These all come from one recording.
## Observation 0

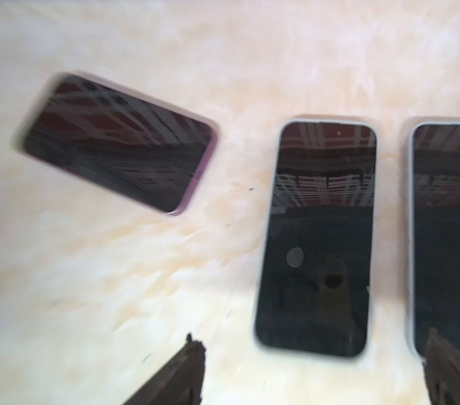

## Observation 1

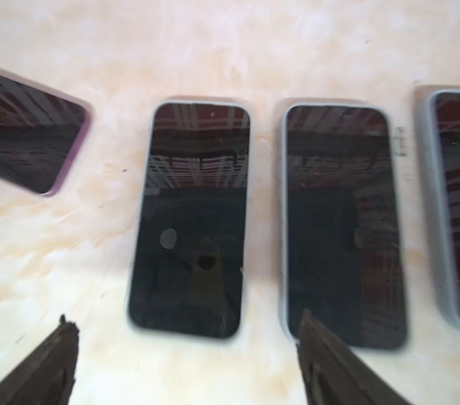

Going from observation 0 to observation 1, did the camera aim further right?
yes
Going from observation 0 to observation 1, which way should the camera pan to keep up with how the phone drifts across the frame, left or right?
left
